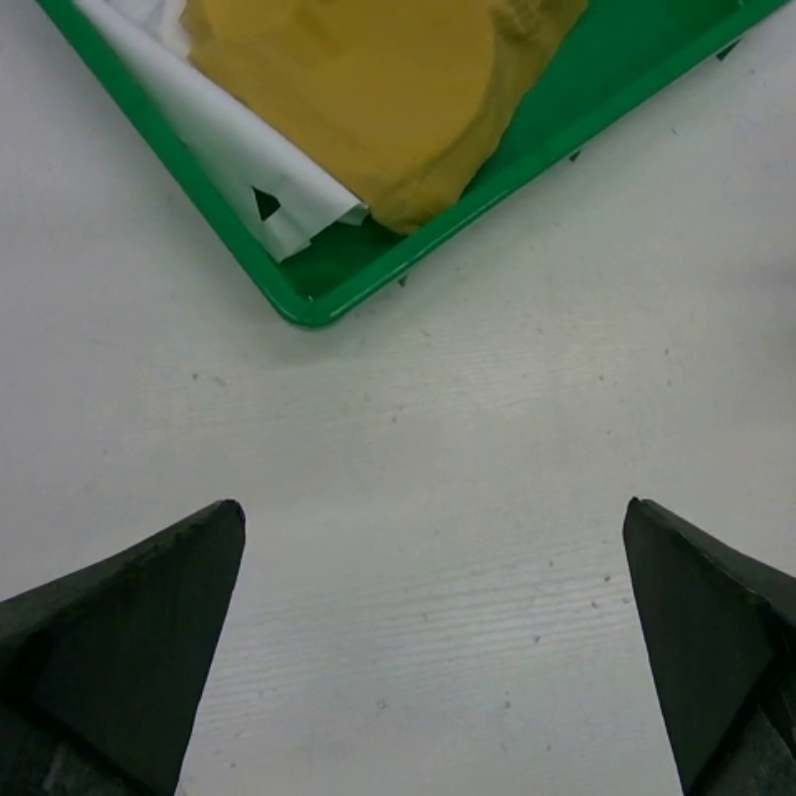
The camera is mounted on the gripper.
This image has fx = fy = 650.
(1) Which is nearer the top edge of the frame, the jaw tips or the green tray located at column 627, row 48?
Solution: The green tray located at column 627, row 48 is nearer the top of the frame than the jaw tips.
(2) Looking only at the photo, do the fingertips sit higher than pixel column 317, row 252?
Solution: No.
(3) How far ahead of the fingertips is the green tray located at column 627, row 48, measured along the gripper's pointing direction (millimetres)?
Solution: 339 millimetres in the pointing direction.
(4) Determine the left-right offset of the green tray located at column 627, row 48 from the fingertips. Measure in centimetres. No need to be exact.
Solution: Close to 10 centimetres to the right.
